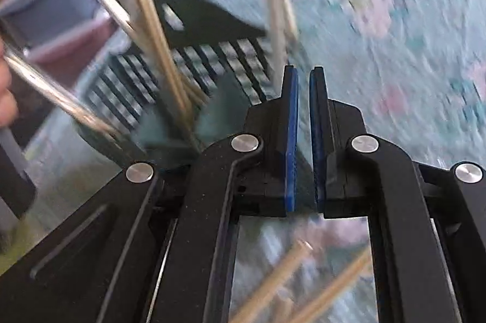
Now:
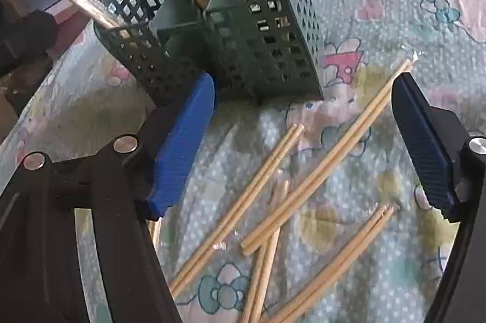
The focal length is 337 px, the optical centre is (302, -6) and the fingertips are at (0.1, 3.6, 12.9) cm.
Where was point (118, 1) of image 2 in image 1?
[102, 90]
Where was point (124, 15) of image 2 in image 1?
[109, 104]
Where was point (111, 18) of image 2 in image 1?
[94, 114]
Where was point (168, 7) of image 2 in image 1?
[155, 114]
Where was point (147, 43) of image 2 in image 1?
[132, 150]
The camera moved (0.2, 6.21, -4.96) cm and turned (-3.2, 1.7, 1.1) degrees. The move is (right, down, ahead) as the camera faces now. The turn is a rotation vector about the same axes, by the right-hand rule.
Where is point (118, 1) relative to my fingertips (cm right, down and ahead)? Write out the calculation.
Match in image 1: (102, 90)
Lens distortion: too large to triangulate
Depth ≈ 28.4 cm
Right of the camera ≈ -17.3 cm
Down from the camera ≈ 0.7 cm
Offset = (right, down, depth) - fingertips = (-17.3, 0.7, 28.4) - (0.1, 3.6, 12.9) = (-17.4, -2.9, 15.5) cm
Would closing now pinch that exact spot? no
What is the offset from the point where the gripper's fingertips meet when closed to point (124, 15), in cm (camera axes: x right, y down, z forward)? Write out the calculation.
Match in image 1: (109, 104)
Lens distortion: too large to triangulate
Depth ≈ 28.5 cm
Right of the camera ≈ -16.8 cm
Down from the camera ≈ 1.9 cm
Offset = (right, down, depth) - fingertips = (-16.8, 1.9, 28.5) - (0.1, 3.6, 12.9) = (-16.9, -1.7, 15.6) cm
Would closing now pinch that exact spot? no
